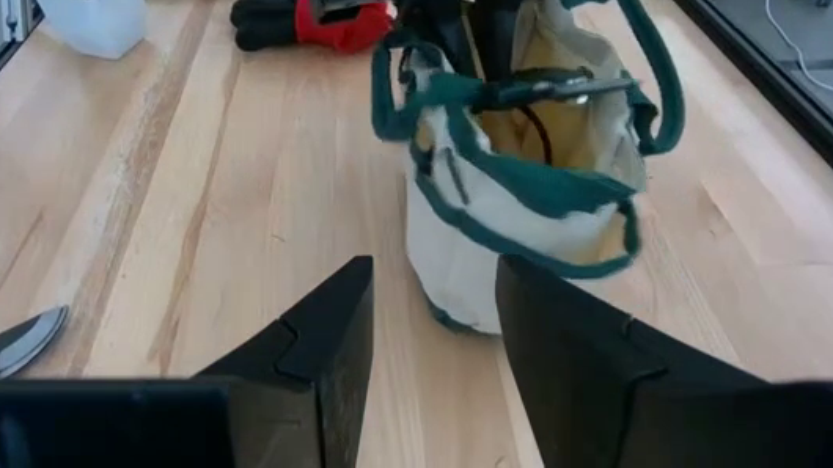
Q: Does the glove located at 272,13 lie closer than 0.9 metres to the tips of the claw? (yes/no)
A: yes
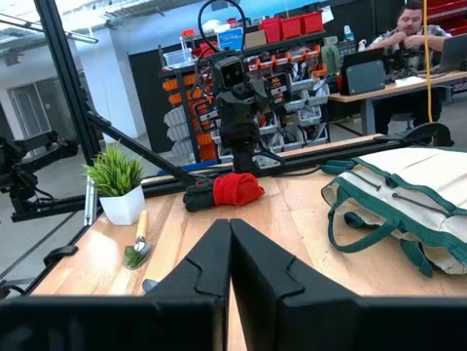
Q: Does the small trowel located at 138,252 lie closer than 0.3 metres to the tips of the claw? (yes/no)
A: no
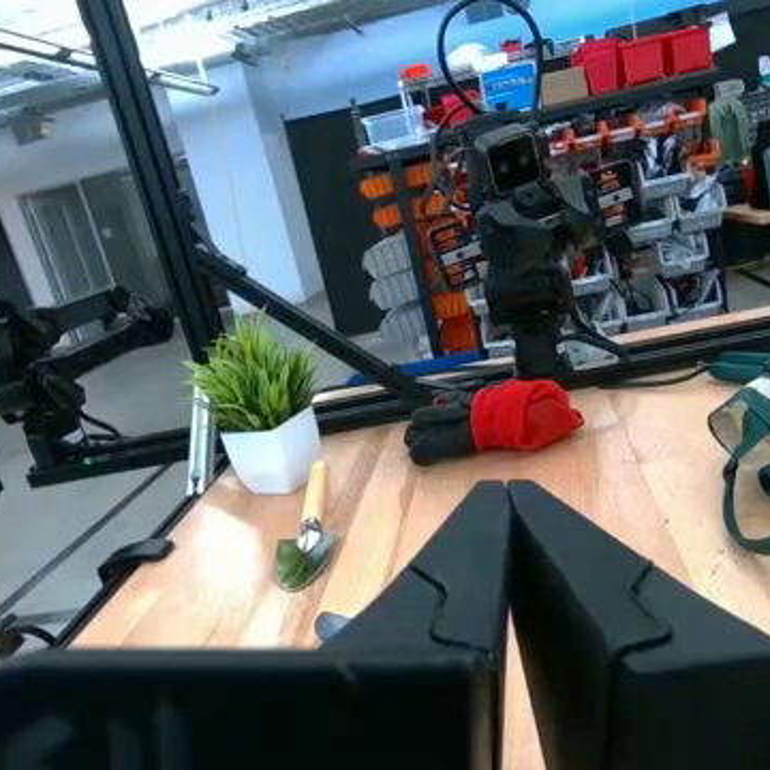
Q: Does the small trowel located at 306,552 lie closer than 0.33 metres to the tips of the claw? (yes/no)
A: no
